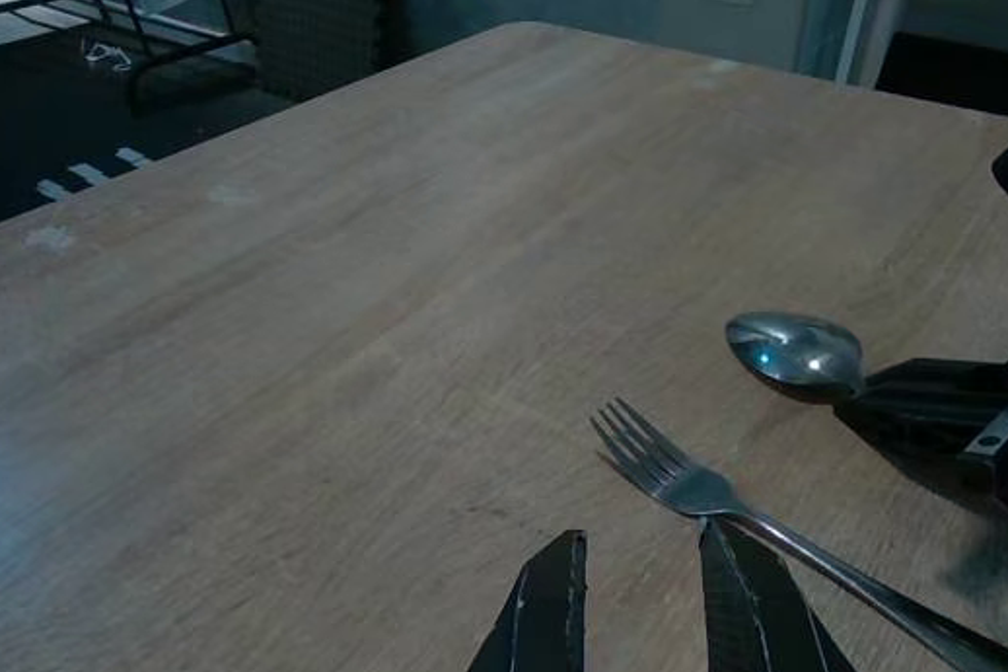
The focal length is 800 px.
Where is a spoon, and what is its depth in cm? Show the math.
Position in the image: (802, 355)
Edges: (731, 350), (861, 364)
Size in pixels = √((861 - 731)² + (364 - 350)²) = 131 px
Actual size ≈ 5.3 cm
Depth = focal length × actual size / size in pixels = 800 × 5.3 / 131 = 32.4 cm
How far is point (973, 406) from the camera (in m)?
0.262
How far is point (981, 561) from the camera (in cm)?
25.7
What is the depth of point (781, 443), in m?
0.298
